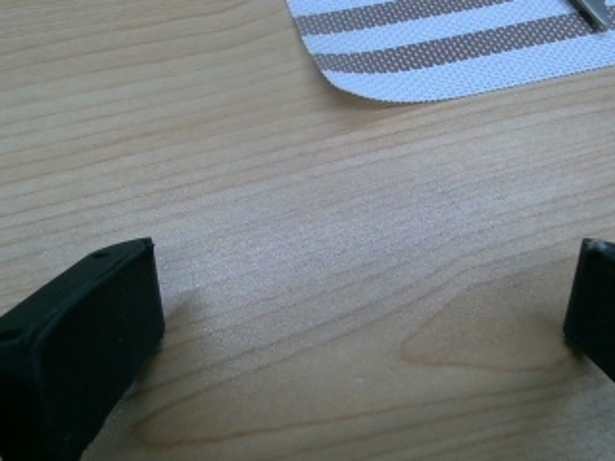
Where along the depth axis is the point at <393, 321>, counting from the camera?
[A] 40 centimeters
[B] 10 centimeters
[C] 20 centimeters
[D] 5 centimeters
Answer: [B] 10 centimeters
Where along the depth axis is the point at <571, 154>, counting from the camera?
[A] 25 centimeters
[B] 3 centimeters
[C] 5 centimeters
[D] 12 centimeters
Answer: [D] 12 centimeters
Where along the depth axis is the point at <514, 43>, counting from the camera?
[A] 22 centimeters
[B] 14 centimeters
Answer: [B] 14 centimeters
Where along the depth axis is the point at <512, 308>, counting from the camera?
[A] 10 centimeters
[B] 6 centimeters
Answer: [A] 10 centimeters
Where along the depth axis is the point at <492, 273>, counting from the camera?
[A] 10 centimeters
[B] 2 centimeters
[C] 6 centimeters
[D] 3 centimeters
Answer: [A] 10 centimeters
Where along the depth axis is the point at <54, 210>, counting from the camera?
[A] 7 centimeters
[B] 11 centimeters
Answer: [B] 11 centimeters
4 centimeters — is the point at <216, 379> closer than that to the camera?
[A] No
[B] Yes
Answer: [A] No
